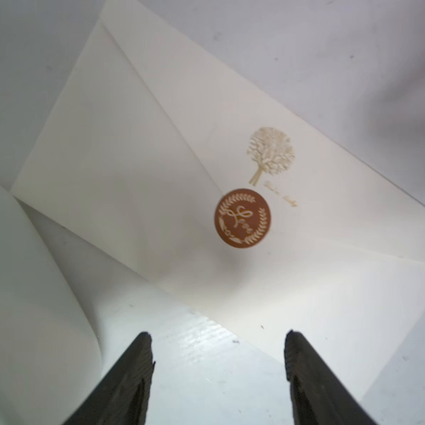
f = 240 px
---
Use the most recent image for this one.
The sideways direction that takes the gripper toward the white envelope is left.
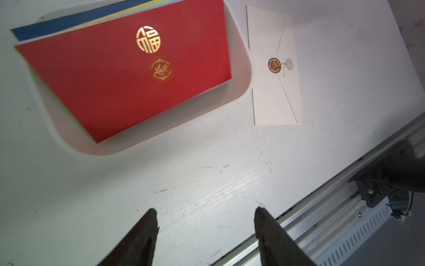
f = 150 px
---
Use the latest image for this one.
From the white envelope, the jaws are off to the left as seen in the photo.
